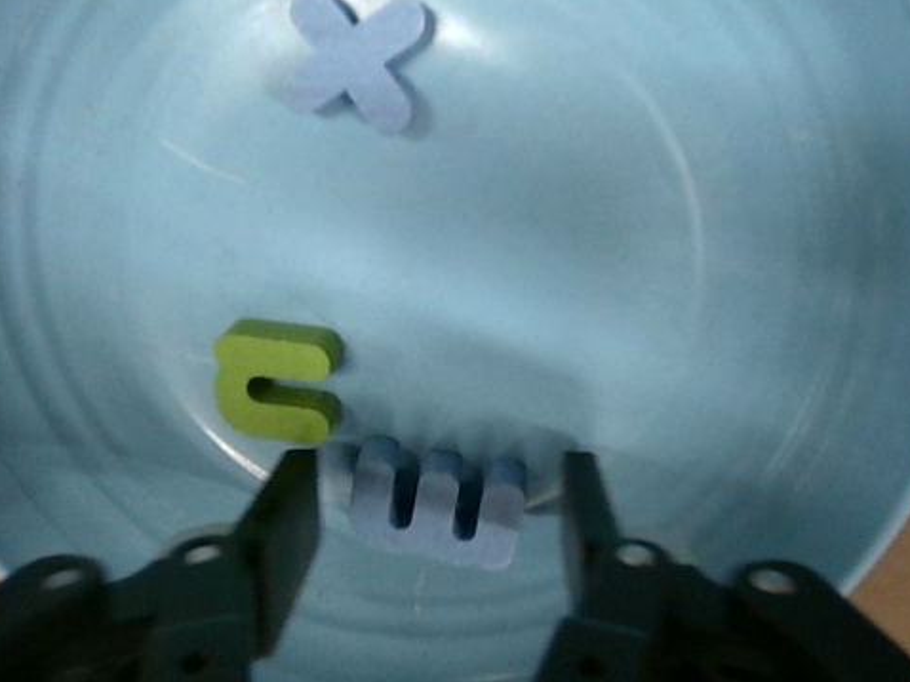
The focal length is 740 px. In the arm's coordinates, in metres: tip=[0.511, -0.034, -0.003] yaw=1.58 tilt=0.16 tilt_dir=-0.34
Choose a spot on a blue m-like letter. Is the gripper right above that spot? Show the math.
Blue m-like letter: pixel (438, 505)
Spot straight below the gripper: (437, 515)
Offset right in the image ≈ 0.001 m
Offset up in the image ≈ 0.007 m
Image right, in the arm's axes = (cos(yaw), sin(yaw)) = (cos(1.58), sin(1.58)) = (-0.009, 1.000)
Image up, in the arm's axes = (-sin(yaw), cos(yaw)) = (-1.000, -0.009)
Move = offset right × image right + offset up × image up = 0.001 × (-0.009, 1.000) + 0.007 × (-1.000, -0.009) = (-0.007, 0.001) m
Goal = tip + move = (0.511, -0.034) + (-0.007, 0.001) = (0.504, -0.033) m
Length of the move = √((-0.007)² + 0.001²) = 0.007 m
Lined up (within 0.02 m)? 0.007 < 0.02, so yes
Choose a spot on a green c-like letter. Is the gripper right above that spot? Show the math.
Green c-like letter: pixel (238, 393)
Spot straight below the gripper: (437, 515)
Offset right in the image ≈ -0.038 m
Offset up in the image ≈ 0.033 m
Image right, in the arm's axes = (cos(yaw), sin(yaw)) = (cos(1.58), sin(1.58)) = (-0.009, 1.000)
Image up, in the arm's axes = (-sin(yaw), cos(yaw)) = (-1.000, -0.009)
Move = offset right × image right + offset up × image up = -0.038 × (-0.009, 1.000) + 0.033 × (-1.000, -0.009) = (-0.033, -0.038) m
Goal = tip + move = (0.511, -0.034) + (-0.033, -0.038) = (0.478, -0.072) m
Length of the move = √((-0.033)² + (-0.038)²) = 0.050 m
Lined up (within 0.02 m)? 0.050 ≥ 0.02, so no
